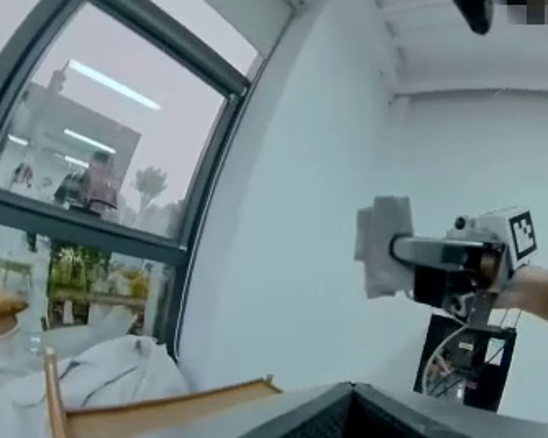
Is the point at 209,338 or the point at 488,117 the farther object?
the point at 488,117

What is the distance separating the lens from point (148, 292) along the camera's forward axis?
1.03m

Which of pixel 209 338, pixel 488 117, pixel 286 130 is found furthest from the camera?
pixel 488 117

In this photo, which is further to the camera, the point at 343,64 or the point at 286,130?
the point at 343,64

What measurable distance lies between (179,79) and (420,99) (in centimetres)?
168.5

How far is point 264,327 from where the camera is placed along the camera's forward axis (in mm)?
1013

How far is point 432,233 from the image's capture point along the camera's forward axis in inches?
50.97

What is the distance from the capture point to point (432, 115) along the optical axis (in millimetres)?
1574

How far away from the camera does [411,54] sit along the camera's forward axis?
1.58m

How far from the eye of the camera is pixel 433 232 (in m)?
1.29

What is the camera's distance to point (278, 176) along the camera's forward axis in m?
1.05

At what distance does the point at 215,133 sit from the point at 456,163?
143.9cm

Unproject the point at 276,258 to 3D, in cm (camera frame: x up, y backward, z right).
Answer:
(-16.5, -105.6, 0.8)

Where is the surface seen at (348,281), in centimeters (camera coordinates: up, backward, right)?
(-38.1, -143.9, 45.1)

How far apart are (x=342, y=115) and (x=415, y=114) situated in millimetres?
794

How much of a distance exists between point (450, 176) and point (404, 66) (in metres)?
1.04

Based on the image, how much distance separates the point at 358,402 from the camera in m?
0.08

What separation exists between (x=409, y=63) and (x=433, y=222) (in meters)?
1.32

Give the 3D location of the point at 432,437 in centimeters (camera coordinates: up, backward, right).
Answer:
(-6.1, -4.2, 4.1)

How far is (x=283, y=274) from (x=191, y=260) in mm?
394

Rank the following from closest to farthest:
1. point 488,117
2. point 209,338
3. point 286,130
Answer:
point 209,338
point 286,130
point 488,117

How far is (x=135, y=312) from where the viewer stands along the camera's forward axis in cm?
99.4

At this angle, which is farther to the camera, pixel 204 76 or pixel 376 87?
pixel 376 87
